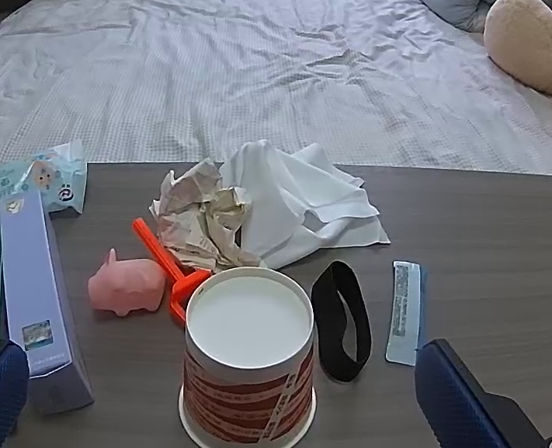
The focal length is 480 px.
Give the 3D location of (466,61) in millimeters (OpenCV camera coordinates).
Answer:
(408, -337, 908)

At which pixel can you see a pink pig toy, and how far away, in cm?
[126,289], 27.0 cm

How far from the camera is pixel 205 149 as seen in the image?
0.591m

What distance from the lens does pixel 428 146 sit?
62.9 cm

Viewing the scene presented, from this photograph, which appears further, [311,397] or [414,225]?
[414,225]

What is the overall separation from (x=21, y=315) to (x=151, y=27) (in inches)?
34.61

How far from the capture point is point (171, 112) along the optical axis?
25.99 inches

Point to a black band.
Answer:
(341, 332)

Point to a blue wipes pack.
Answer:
[33,188]

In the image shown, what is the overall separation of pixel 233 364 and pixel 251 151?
190mm

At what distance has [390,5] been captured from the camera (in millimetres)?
1177

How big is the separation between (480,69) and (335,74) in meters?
0.337

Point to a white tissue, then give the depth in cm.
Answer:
[301,211], 33.4 cm

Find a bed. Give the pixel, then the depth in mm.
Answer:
(258, 68), 787 mm

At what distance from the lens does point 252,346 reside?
0.599ft

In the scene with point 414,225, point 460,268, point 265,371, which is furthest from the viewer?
point 414,225

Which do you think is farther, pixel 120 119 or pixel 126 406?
pixel 120 119

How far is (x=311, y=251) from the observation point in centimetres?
32.4

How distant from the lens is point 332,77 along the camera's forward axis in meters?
0.779

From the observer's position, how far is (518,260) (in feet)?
1.103

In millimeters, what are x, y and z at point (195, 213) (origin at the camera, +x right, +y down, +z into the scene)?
(-53, -7, 310)

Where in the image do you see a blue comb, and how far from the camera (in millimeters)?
(406, 324), 287 millimeters

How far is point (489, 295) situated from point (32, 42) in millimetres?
1007
